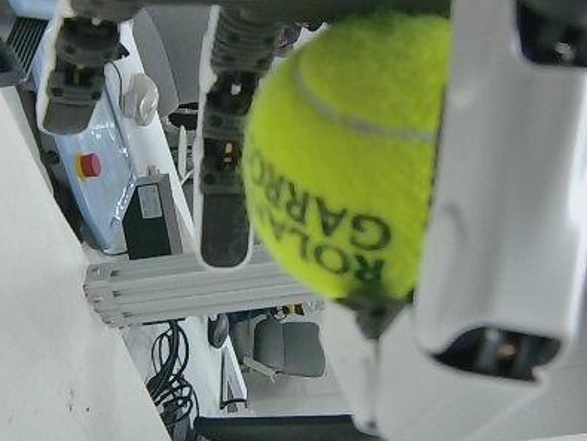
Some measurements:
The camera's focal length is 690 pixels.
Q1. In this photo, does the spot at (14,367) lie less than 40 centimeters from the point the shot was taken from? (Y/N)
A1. N

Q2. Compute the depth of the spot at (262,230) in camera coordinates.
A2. Around 12.2 centimeters.

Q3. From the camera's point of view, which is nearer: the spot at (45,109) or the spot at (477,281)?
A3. The spot at (477,281) is in front.

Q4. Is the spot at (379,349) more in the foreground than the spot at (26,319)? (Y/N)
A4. Y

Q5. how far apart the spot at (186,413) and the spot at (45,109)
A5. About 86.6 centimeters.

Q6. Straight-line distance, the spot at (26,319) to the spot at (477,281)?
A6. I get 51.7 centimeters.

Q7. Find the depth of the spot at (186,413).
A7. 100.9 centimeters, roughly.

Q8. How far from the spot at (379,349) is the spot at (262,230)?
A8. 3.3 centimeters or so.

